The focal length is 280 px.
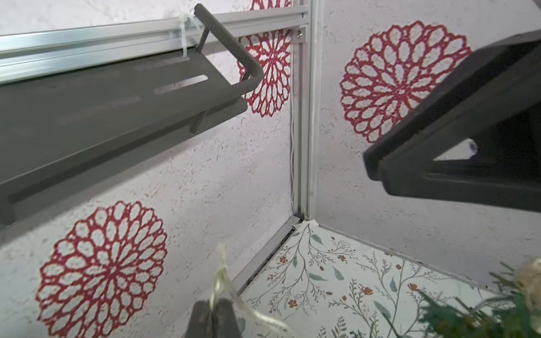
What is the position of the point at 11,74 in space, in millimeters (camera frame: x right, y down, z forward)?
(-175, -60, 156)

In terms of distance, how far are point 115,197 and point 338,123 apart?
18.43 inches

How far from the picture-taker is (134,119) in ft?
0.631

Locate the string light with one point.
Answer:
(221,276)

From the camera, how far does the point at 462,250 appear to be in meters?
0.594

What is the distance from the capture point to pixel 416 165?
12.7cm

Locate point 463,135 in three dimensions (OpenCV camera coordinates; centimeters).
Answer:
(7.1, -1.2, 12.0)

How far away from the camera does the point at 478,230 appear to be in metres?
0.566

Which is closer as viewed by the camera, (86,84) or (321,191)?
(86,84)

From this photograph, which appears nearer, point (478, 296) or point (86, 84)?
point (86, 84)

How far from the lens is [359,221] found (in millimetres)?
664

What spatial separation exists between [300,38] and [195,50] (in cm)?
28.8

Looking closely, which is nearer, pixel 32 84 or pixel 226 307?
pixel 226 307

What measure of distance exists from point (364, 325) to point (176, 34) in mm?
450

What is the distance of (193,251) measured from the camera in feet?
1.336

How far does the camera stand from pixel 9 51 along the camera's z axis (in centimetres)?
15.6

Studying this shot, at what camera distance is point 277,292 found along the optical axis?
0.495m

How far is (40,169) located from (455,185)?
0.194 meters
